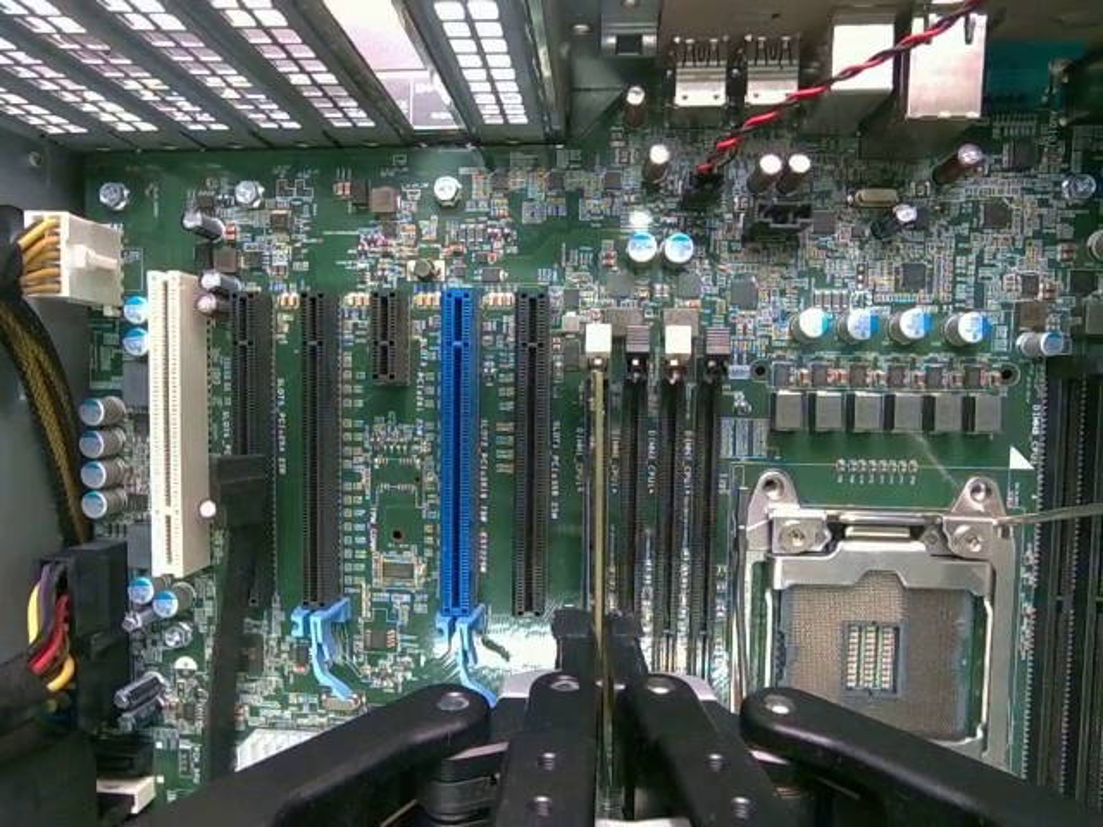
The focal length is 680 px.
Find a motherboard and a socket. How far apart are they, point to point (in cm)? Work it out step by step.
Motherboard: at (433, 226), depth ~ 19.6 cm
Socket: at (871, 640), depth ~ 18.9 cm
Gap in the image plane ~ 17.1 cm
Depth gap = 19.6 - 18.9 = 0.7 cm
Total distance = sqrt(gap in the image plane**2 + depth gap**2) = sqrt(17.1**2 + 0.7**2) = 17.1 cm
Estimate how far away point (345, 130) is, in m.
0.18
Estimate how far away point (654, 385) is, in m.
0.19
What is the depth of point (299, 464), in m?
0.20
